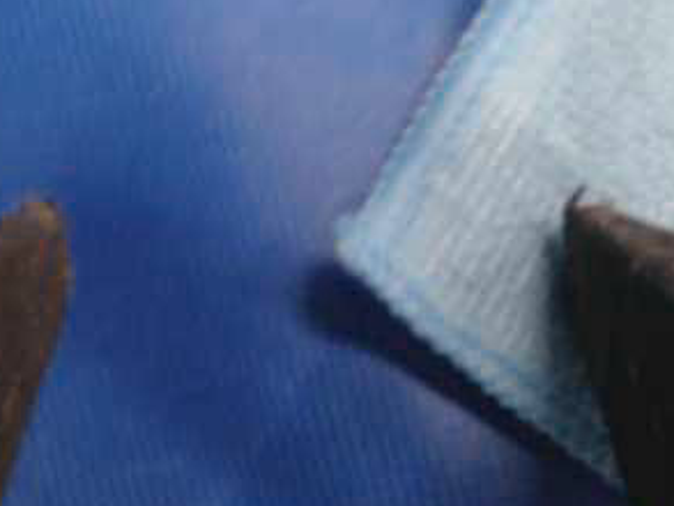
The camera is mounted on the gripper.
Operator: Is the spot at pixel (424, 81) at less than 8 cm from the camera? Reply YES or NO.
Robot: NO
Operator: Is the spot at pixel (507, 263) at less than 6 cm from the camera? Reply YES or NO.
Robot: NO
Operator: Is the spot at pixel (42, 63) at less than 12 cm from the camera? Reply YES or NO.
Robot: NO
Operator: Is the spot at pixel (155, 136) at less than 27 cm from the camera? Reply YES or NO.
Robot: YES
